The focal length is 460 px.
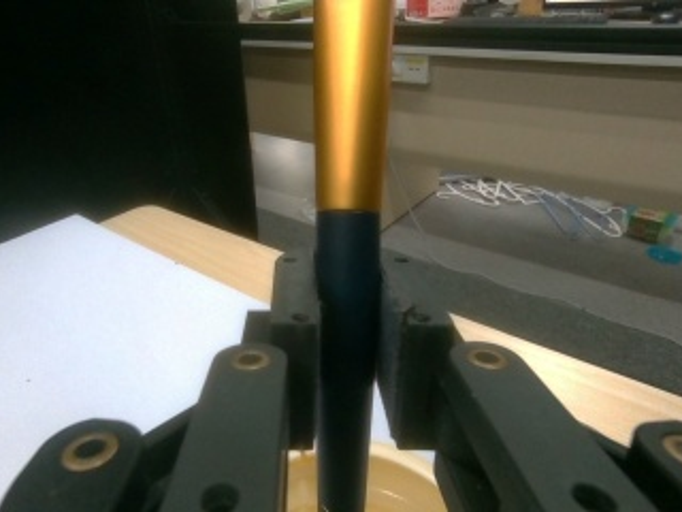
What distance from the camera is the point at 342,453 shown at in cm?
9.4

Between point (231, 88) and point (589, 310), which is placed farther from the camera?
point (589, 310)

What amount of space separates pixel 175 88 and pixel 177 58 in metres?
0.07

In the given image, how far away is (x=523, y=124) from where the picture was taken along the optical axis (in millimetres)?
1470

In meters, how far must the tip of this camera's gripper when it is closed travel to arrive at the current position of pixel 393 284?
0.03

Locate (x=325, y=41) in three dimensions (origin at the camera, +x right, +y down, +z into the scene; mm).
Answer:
(-3, -36, 78)

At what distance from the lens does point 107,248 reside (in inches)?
18.30

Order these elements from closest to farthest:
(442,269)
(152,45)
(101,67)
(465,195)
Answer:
(101,67) → (152,45) → (442,269) → (465,195)

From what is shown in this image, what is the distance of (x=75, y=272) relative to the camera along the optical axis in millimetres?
425

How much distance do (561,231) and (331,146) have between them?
2129mm

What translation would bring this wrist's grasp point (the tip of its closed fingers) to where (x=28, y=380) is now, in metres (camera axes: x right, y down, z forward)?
(-0.219, 0.082, 0.194)

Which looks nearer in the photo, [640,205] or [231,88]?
[231,88]

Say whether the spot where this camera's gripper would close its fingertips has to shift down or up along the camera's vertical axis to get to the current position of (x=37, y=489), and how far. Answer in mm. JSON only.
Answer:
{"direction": "down", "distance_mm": 19}

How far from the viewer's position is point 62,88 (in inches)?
32.21

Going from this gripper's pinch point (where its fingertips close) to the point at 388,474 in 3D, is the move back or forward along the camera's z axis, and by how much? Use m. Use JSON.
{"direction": "forward", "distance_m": 0.045}

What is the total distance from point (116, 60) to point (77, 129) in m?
0.17

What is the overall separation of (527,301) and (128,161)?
129.6cm

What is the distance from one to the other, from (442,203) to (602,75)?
951mm

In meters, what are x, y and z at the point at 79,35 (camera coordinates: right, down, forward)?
(-0.489, -0.414, 0.821)

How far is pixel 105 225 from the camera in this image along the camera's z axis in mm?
550

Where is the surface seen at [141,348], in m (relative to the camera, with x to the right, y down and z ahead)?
(-0.150, 0.070, 0.337)

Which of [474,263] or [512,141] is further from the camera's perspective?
[474,263]

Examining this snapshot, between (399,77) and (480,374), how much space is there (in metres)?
1.59

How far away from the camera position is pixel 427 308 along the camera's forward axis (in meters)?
0.08

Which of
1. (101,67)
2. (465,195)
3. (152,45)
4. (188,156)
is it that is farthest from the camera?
(465,195)

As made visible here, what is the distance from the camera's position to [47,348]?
1.097 ft

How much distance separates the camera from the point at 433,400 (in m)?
0.08
